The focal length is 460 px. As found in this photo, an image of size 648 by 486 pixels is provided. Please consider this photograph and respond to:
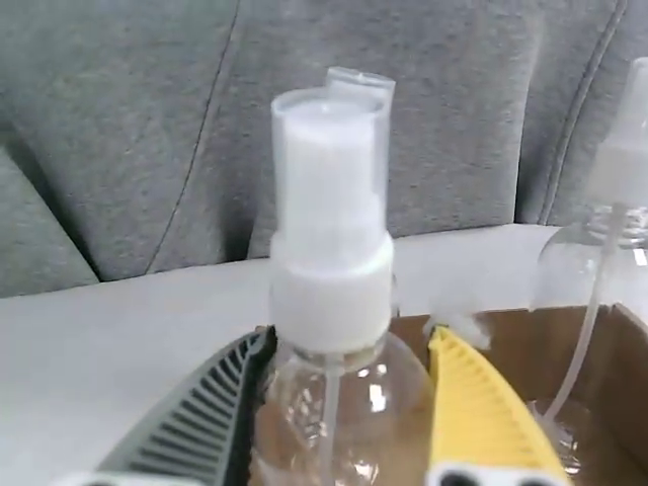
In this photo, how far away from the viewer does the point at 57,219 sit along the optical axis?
1.134 feet

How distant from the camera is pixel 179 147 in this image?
0.325 m

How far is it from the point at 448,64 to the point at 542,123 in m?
0.109

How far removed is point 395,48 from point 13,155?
0.891 feet

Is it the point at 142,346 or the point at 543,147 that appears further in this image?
the point at 543,147

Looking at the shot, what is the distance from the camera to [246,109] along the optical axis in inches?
12.47

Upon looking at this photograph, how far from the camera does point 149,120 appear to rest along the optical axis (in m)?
0.314

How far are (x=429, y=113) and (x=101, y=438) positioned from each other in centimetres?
28.5

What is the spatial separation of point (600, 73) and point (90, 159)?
15.13 inches

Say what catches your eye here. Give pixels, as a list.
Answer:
- bottle (329, 274)

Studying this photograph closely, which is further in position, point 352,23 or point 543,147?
point 543,147

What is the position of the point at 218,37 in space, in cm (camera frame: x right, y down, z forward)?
(-6.9, -13.1, 29.3)

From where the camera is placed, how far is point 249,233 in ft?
1.215

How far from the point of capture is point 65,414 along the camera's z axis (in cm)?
25.5

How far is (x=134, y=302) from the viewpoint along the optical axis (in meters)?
0.344

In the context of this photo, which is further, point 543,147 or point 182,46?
point 543,147

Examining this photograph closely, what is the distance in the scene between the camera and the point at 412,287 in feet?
1.117

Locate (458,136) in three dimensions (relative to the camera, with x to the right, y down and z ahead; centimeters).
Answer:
(9.7, -7.8, 33.6)
